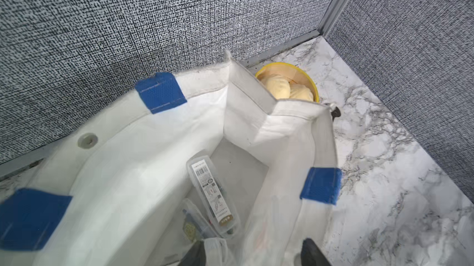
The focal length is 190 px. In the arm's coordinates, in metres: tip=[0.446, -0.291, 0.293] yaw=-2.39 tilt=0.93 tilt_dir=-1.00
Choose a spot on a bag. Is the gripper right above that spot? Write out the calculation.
Bag: pixel (116, 160)
Going straight down, the gripper lands at: (218, 239)
Error right in the image: about -0.122 m
Error up in the image: about 0.074 m
Image right, in the arm's axes = (cos(yaw), sin(yaw)) = (cos(-2.39), sin(-2.39)) = (-0.731, -0.683)
Image up, in the arm's axes = (-sin(yaw), cos(yaw)) = (0.683, -0.731)
Move = error right * image right + error up * image up = -0.122 * (-0.731, -0.683) + 0.074 * (0.683, -0.731) = (0.140, 0.029) m
New position = tip + move = (0.446, -0.291) + (0.140, 0.029) = (0.586, -0.262) m
Length of the move = sqrt(0.140^2 + 0.029^2) = 0.143 m
Lined up (within 0.02 m)? 0.143 >= 0.02, so no
